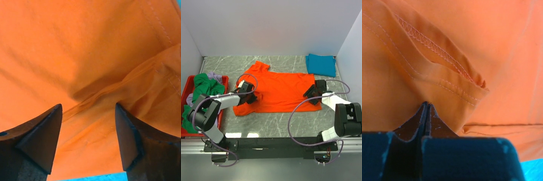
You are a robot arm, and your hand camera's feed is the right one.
Question: do i go right to grab the stitched sleeve hem located at column 439, row 68? Return a boolean.
Answer: True

Question: What's the approach distance from the fingertips to the stitched sleeve hem located at column 439, row 68? Answer in mm.
Answer: 23

